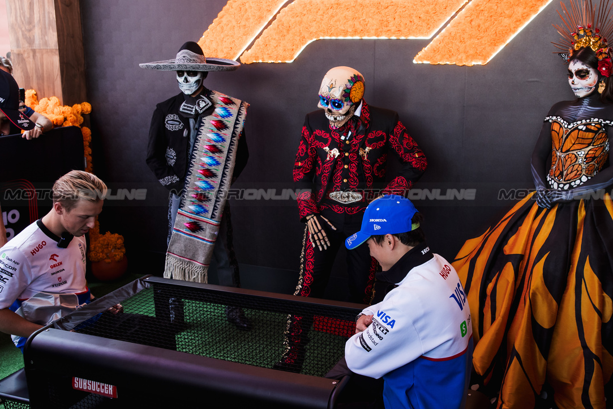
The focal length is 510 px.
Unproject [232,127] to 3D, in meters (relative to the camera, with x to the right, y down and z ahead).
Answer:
(-0.43, -0.45, 2.98)

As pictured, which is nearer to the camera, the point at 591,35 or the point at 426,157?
the point at 591,35

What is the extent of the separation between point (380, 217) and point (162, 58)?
2.61 metres

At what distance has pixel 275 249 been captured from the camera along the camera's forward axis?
11.5ft

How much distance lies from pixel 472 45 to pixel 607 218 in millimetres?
1147

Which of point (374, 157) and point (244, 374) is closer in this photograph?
point (244, 374)

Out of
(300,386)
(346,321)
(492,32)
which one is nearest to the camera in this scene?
(300,386)

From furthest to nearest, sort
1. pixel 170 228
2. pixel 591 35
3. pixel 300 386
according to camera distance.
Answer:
pixel 170 228
pixel 591 35
pixel 300 386

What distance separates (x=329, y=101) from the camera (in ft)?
8.00

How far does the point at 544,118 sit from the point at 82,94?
320 centimetres

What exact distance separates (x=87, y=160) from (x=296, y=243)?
168 centimetres

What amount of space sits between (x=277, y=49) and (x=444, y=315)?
2.32 m

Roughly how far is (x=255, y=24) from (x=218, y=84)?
48 centimetres

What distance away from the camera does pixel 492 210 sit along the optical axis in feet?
9.33

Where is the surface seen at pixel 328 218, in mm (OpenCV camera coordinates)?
(110, 70, 2574)

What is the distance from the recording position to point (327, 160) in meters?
2.56

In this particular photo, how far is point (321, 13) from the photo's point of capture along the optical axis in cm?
301

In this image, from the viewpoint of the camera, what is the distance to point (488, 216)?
2.85 m

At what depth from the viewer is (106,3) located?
143 inches

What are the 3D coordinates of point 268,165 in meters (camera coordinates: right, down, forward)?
(-0.25, -0.26, 3.39)

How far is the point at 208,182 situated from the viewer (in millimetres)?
2978

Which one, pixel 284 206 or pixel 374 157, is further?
pixel 284 206

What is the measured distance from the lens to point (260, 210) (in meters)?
3.49
